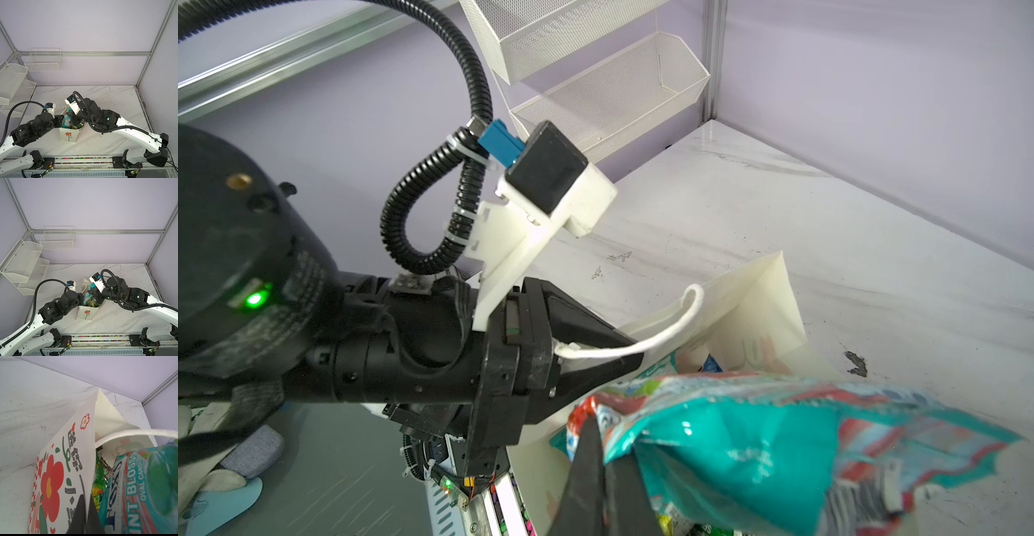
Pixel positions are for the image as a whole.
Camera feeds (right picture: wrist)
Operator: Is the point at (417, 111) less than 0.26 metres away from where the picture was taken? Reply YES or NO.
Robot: NO
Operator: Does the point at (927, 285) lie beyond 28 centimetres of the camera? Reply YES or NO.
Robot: YES
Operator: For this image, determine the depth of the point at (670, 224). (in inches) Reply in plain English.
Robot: In camera coordinates, the point at (670, 224) has a depth of 23.5 inches.
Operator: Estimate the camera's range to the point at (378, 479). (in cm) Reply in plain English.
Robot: The point at (378, 479) appears at a camera distance of 43.9 centimetres.
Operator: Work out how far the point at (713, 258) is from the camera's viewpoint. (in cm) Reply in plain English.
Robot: The point at (713, 258) is at a depth of 53.0 centimetres.
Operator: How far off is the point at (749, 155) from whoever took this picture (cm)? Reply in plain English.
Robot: The range from the camera to the point at (749, 155) is 65.6 centimetres.
